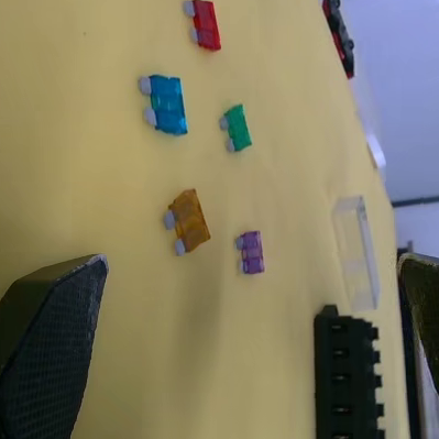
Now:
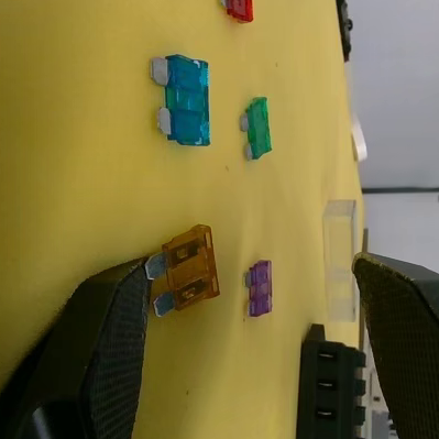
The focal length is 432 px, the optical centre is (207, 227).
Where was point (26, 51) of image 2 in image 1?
[53, 75]
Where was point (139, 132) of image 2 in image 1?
[132, 125]
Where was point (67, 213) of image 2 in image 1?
[85, 172]
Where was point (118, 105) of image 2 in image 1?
[115, 107]
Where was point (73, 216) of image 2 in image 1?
[89, 174]
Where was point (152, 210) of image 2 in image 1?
[146, 178]
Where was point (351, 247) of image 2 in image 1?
[361, 238]
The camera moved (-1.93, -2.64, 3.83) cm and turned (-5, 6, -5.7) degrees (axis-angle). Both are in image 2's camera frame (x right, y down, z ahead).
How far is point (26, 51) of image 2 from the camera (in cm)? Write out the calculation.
Same point in image 1: (53, 75)
Lens distortion: small
With the camera's turn undone = (53, 75) rotated by (5, -6, 5.7) degrees = (12, 5)
Parallax in y = 5 - 51 = -46 px
Pixels from centre = 5 - 227 = -222 px
Depth = (focal length * move down - pixels from centre * move ahead) / parallax = (432 * (-2.64) - (-222) * 3.83) / (-46) = (-1140.48 - (-850.26)) / (-46) = -290.22 / (-46) = 6.3 cm
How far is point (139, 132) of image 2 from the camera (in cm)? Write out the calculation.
Same point in image 1: (132, 125)
Lens distortion: small
With the camera's turn undone = (132, 125) rotated by (5, -6, 5.7) degrees = (95, 72)
Parallax in y = 72 - 132 = -60 px
Pixels from centre = 72 - 227 = -155 px
Depth = (focal length * move down - pixels from centre * move ahead) / parallax = (432 * (-2.64) - (-155) * 3.83) / (-60) = (-1140.48 - (-593.65)) / (-60) = -546.83 / (-60) = 9.1 cm
